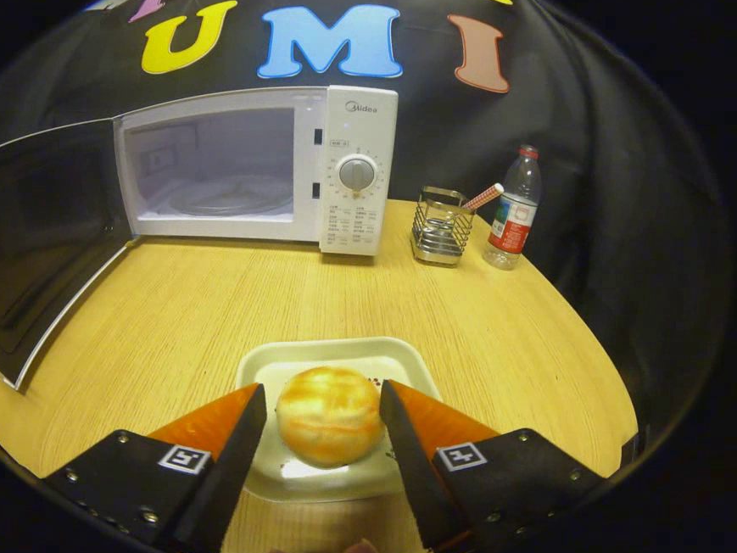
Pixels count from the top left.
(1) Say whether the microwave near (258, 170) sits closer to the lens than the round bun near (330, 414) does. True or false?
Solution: False
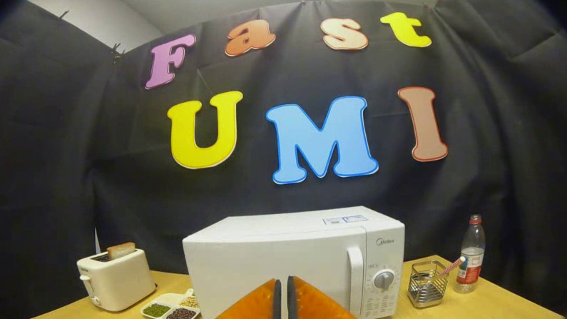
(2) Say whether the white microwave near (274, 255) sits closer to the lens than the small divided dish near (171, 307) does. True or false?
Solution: True
